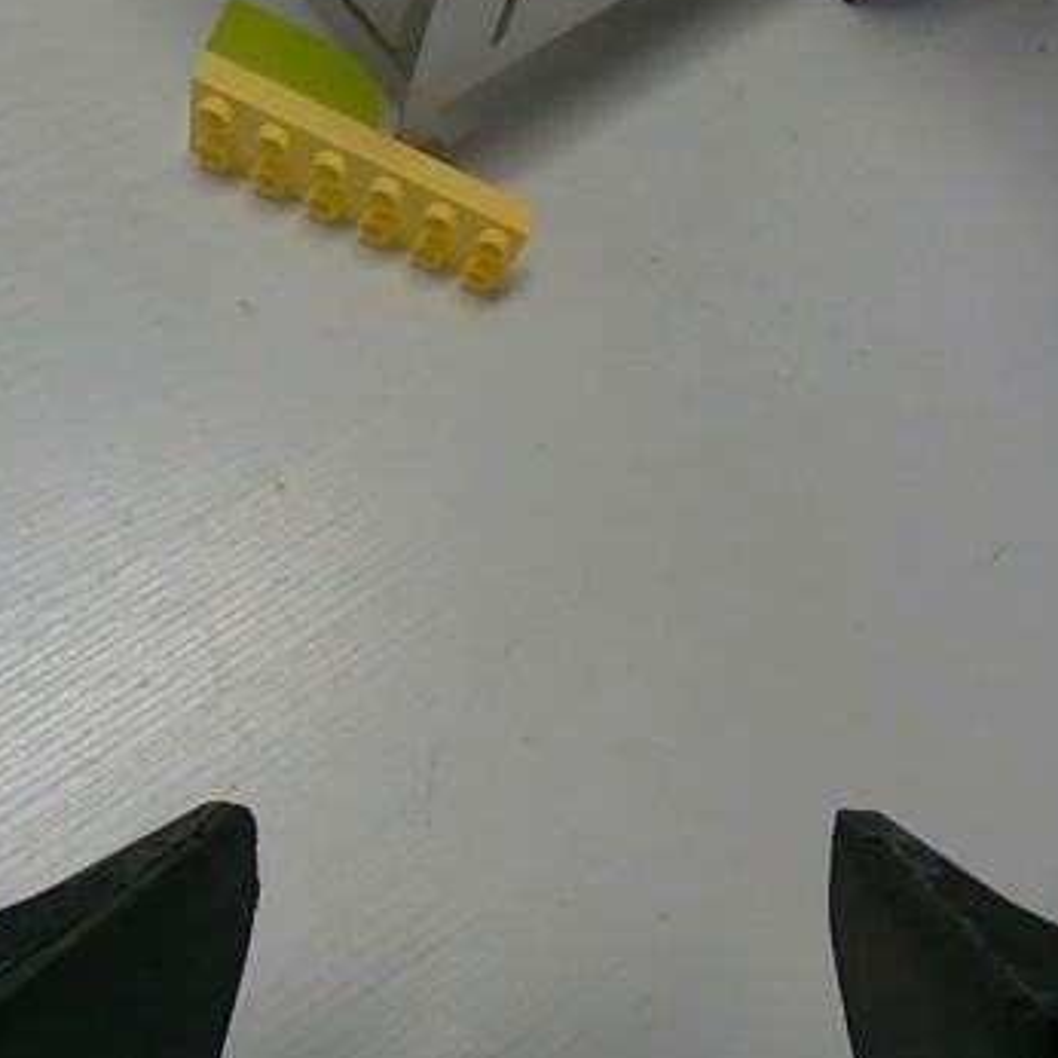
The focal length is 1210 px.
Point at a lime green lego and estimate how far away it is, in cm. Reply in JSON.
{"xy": [252, 38], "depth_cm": 31.5}
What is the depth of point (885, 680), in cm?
38.0
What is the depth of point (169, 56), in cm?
34.0
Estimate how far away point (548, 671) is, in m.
0.344
